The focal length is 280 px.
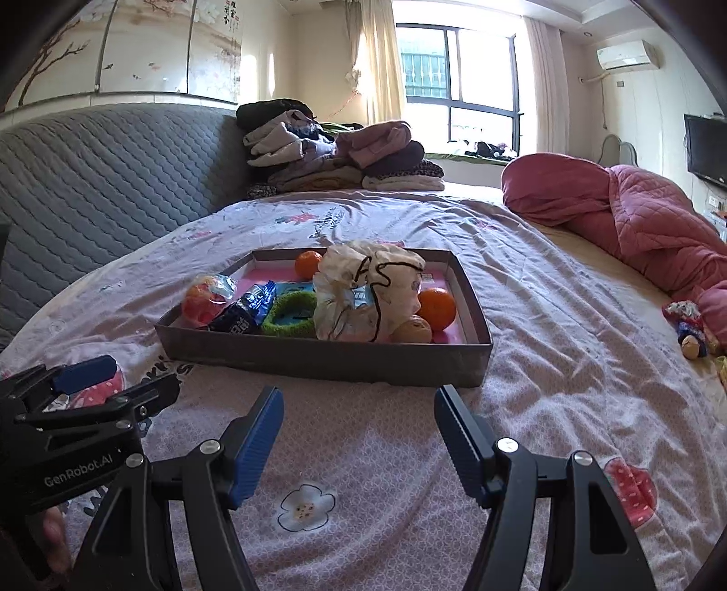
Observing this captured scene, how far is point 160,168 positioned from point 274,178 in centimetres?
64.0

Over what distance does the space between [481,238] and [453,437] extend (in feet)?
1.575

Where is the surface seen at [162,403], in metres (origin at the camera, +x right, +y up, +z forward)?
(-0.111, -0.048, 0.122)

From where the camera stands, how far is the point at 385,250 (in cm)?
22.4

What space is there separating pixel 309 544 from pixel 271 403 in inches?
3.04

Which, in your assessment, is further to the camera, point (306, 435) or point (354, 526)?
point (306, 435)

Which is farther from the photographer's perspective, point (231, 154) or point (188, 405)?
point (231, 154)

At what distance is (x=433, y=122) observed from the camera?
8.849ft

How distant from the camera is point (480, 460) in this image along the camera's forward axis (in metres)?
0.069

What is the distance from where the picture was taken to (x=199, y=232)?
0.649 m

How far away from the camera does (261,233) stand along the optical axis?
574 millimetres

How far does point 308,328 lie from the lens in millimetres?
234

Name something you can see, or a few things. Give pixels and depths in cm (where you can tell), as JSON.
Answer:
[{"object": "red quilt", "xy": [636, 217]}, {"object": "cream gauze pouch", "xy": [368, 290], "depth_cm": 19.6}, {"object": "grey quilted headboard", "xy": [104, 168]}, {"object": "small wrapped toy", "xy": [689, 330]}, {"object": "dark blue snack packet", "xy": [247, 312], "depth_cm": 21.7}, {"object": "shallow grey box", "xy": [327, 359], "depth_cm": 19.8}]

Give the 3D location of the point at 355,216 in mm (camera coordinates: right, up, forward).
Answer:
(-13, 247, 650)

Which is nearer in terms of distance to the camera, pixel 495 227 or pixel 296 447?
pixel 296 447

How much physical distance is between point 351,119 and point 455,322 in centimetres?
280.1

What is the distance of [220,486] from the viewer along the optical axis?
0.060m

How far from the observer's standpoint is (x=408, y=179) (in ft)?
3.761
